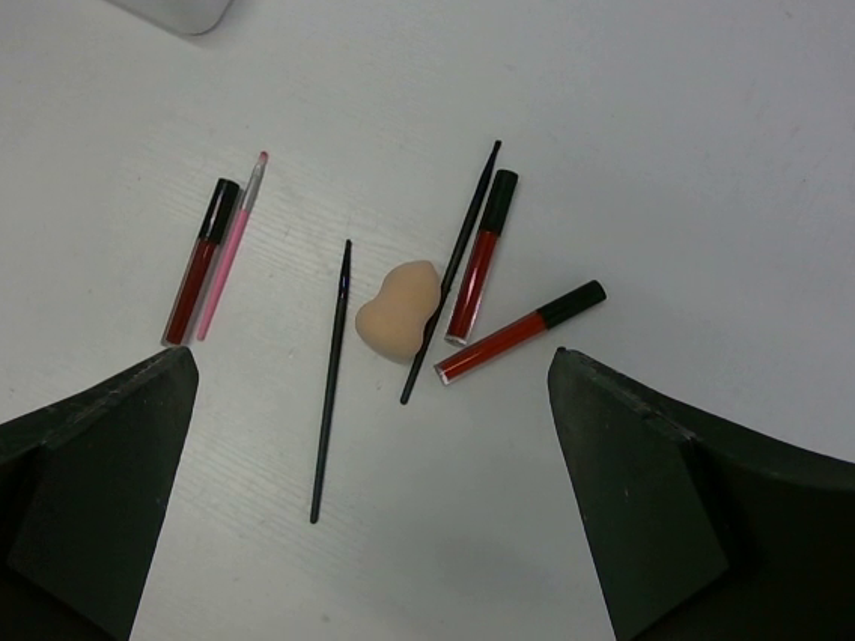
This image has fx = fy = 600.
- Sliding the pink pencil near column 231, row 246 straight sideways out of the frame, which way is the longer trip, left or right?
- Right
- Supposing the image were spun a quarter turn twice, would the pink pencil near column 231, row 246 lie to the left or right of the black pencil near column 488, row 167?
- Right
